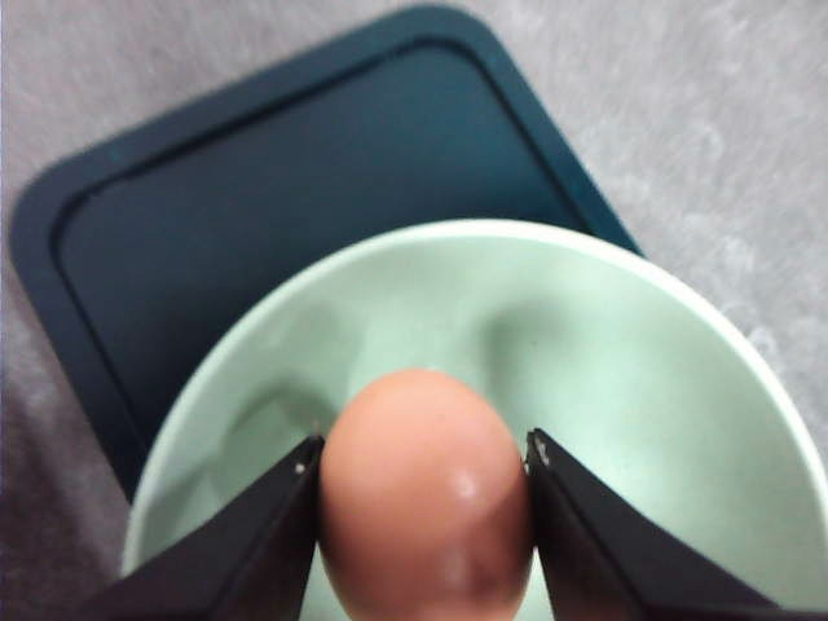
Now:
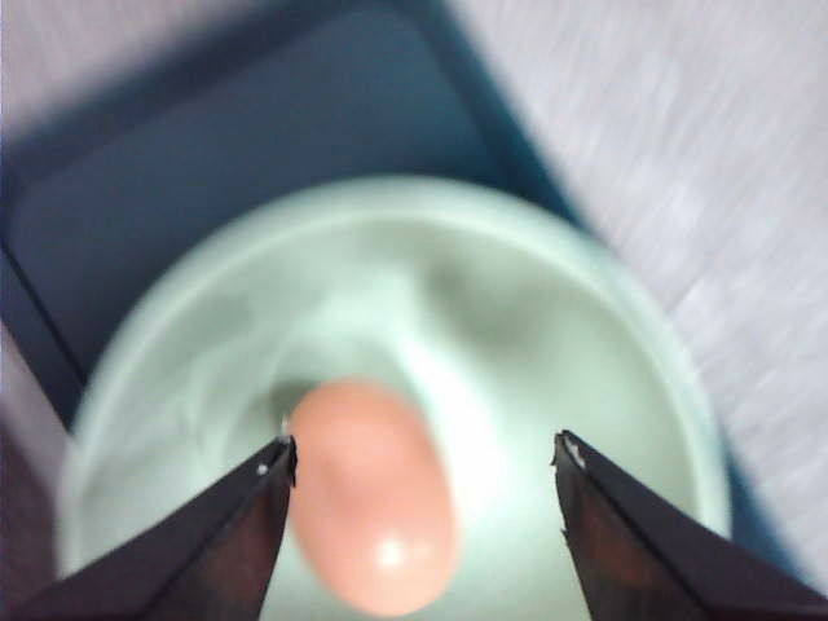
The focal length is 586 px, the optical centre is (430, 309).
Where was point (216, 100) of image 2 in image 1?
[285, 133]
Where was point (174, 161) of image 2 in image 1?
[240, 188]
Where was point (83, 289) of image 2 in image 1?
[139, 310]
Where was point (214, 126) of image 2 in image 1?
[281, 157]
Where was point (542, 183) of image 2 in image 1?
[601, 225]
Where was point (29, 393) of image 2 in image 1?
[71, 417]
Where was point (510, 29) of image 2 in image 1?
[567, 83]
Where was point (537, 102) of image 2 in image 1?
[593, 151]
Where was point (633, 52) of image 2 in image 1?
[683, 110]
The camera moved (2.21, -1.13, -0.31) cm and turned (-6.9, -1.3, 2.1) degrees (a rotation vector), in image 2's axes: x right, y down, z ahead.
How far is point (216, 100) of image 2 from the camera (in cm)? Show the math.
Same point in image 1: (285, 133)
Lens distortion: small
Without the rotation = (285, 133) rotated by (6.9, 1.3, -2.1) degrees = (285, 60)
Parallax in x = 285 − 216 = 69 px
Pixels from centre = 285 − 430 = -145 px
Depth = (focal length × move right − pixels from centre × move ahead) / parallax = (586 × 2.21 − (-145) × (-0.31)) / 69 = (1295.06 − 44.95) / 69 = 1250.11 / 69 = 18.1 cm
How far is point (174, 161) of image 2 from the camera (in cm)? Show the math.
Same point in image 1: (240, 188)
Lens distortion: small
Without the rotation = (240, 188) rotated by (6.9, 1.3, -2.1) degrees = (243, 120)
Parallax in x = 243 − 174 = 69 px
Pixels from centre = 243 − 430 = -187 px
Depth = (focal length × move right − pixels from centre × move ahead) / parallax = (586 × 2.21 − (-187) × (-0.31)) / 69 = (1295.06 − 57.97) / 69 = 1237.09 / 69 = 17.9 cm
